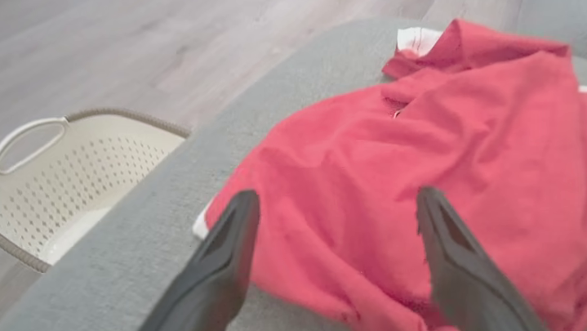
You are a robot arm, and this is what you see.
- If you measured from the camera, would the point at (371, 327) or the point at (370, 180) be closer?
- the point at (371, 327)
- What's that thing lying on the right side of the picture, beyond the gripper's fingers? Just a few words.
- A crumpled red cloth or garment
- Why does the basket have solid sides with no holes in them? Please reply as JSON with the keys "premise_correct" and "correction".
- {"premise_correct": false, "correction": "The basket's sides are not solid; they are covered in small holes."}
- Can you tell me which is farther away, the cream perforated basket at (73, 181) or the point at (578, 11)?
- the cream perforated basket at (73, 181)
- Measure the point at (370, 180) to the point at (526, 70), straight line.
- ~9 cm
- Okay, the garment at (466, 181) versus the wooden floor at (57, 17): which one's closer to the camera?
- the garment
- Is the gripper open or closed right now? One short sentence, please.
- The gripper is open.
